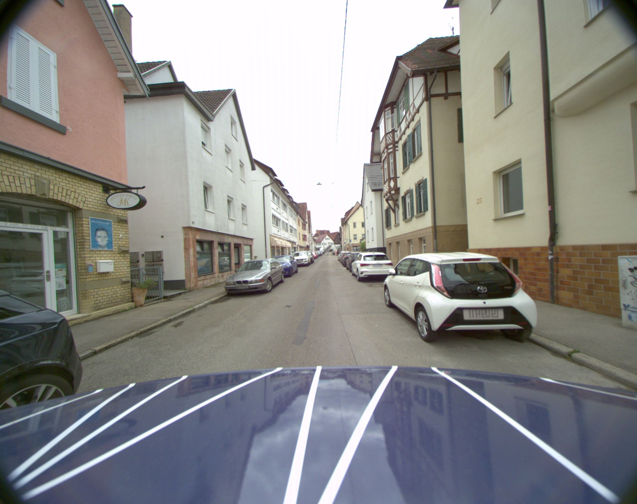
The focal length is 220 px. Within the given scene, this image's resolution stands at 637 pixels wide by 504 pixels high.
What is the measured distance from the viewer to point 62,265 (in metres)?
6.46

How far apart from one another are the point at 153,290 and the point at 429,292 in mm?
8336

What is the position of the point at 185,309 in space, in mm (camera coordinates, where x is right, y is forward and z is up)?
(-4421, 7368, -1807)

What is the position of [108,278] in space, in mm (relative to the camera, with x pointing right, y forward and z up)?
(-6037, 6397, -689)

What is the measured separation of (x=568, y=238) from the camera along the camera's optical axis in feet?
15.5

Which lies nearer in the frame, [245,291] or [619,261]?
[619,261]

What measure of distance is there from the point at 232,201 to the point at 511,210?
14.4m

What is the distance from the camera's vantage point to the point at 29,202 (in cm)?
479

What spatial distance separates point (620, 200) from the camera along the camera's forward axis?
12.6ft

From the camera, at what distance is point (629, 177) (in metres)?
3.72

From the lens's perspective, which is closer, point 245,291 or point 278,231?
point 245,291

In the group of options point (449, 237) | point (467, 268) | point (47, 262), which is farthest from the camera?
point (449, 237)

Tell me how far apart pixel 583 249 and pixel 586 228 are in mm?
418

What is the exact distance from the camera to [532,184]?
547 cm

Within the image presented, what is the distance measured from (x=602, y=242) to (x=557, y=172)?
1.72 m

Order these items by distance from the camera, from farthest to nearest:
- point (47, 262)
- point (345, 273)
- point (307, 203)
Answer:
point (307, 203), point (345, 273), point (47, 262)

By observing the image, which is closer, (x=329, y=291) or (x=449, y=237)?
(x=329, y=291)

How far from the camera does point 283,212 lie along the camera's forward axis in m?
30.2

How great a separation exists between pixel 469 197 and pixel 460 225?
3466 mm

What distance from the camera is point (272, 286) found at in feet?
31.4

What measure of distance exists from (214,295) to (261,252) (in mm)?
14229

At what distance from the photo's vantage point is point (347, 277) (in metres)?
13.4

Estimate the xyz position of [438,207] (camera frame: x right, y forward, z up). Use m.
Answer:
(5.80, 10.98, 2.28)
